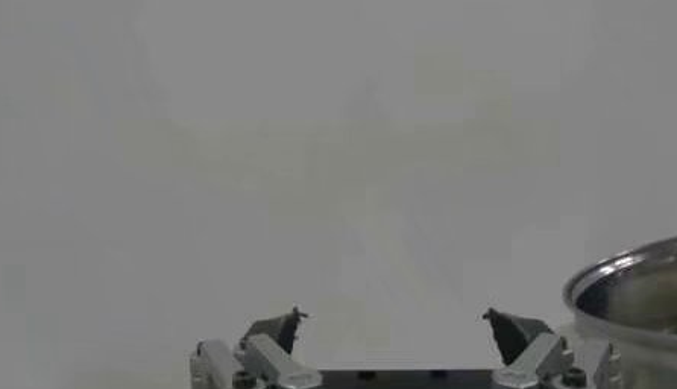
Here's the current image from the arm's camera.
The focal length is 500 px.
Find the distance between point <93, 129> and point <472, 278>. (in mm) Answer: Roughly 520 millimetres.
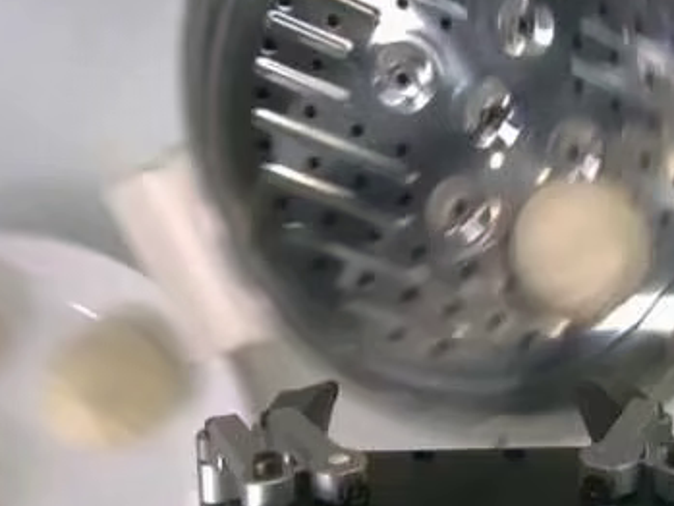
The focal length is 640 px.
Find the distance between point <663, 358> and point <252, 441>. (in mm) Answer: Roughly 227 millimetres.
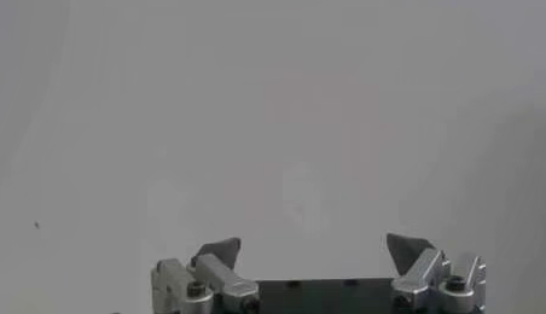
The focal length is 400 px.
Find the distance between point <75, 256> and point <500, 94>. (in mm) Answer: Roughly 617 millimetres.
